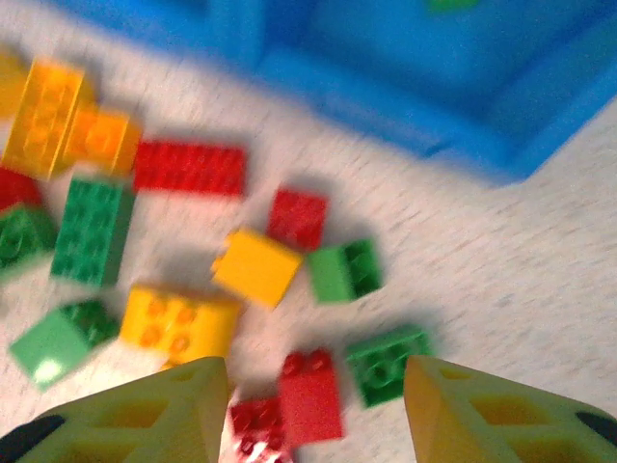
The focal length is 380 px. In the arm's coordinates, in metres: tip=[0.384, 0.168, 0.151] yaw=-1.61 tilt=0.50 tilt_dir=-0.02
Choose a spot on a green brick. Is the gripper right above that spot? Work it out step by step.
Green brick: pixel (99, 206)
Going straight down, the gripper lands at: (317, 303)
Offset right in the picture ≈ -0.128 m
Offset up in the picture ≈ 0.057 m
Picture right, in the arm's axes = (cos(yaw), sin(yaw)) = (cos(-1.61), sin(-1.61)) = (-0.039, -0.999)
Picture up, in the arm's axes = (-sin(yaw), cos(yaw)) = (0.999, -0.039)
Move = offset right × picture right + offset up × picture up = -0.128 × (-0.039, -0.999) + 0.057 × (0.999, -0.039) = (0.062, 0.126) m
New position = tip + move = (0.384, 0.168) + (0.062, 0.126) = (0.446, 0.294) m
Length of the move = √(0.062² + 0.126²) = 0.140 m
Lined up (within 0.02 m)? 0.140 ≥ 0.02, so no
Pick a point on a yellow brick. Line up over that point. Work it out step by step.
Yellow brick: pixel (255, 269)
Going straight down, the gripper lands at: (317, 303)
Offset right in the picture ≈ -0.034 m
Offset up in the picture ≈ 0.021 m
Picture right, in the arm's axes = (cos(yaw), sin(yaw)) = (cos(-1.61), sin(-1.61)) = (-0.039, -0.999)
Picture up, in the arm's axes = (-sin(yaw), cos(yaw)) = (0.999, -0.039)
Move = offset right × picture right + offset up × picture up = -0.034 × (-0.039, -0.999) + 0.021 × (0.999, -0.039) = (0.022, 0.033) m
New position = tip + move = (0.384, 0.168) + (0.022, 0.033) = (0.406, 0.201) m
Length of the move = √(0.022² + 0.033²) = 0.040 m
Lined up to begin with (within 0.02 m)? 0.040 ≥ 0.02, so no
